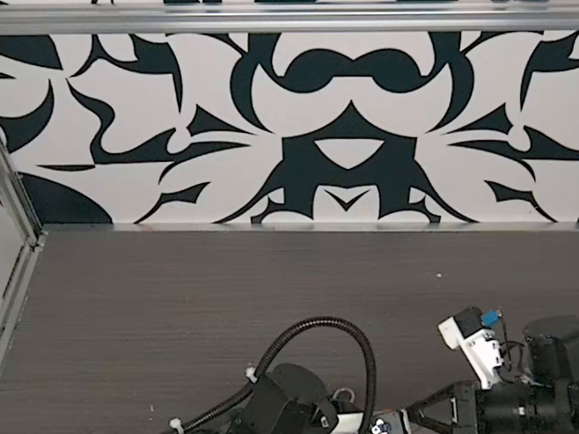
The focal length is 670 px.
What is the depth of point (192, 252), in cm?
125.5
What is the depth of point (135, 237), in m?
1.264
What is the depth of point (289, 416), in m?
0.626
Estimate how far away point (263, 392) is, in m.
0.619
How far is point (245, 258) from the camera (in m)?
1.259
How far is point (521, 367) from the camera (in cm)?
70.2
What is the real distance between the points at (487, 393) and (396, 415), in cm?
10.7
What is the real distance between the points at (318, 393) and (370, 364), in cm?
5.7
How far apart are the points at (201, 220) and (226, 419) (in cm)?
70.4
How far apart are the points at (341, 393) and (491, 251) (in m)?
0.439
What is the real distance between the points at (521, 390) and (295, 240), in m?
0.647
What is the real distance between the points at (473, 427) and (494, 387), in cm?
5.4
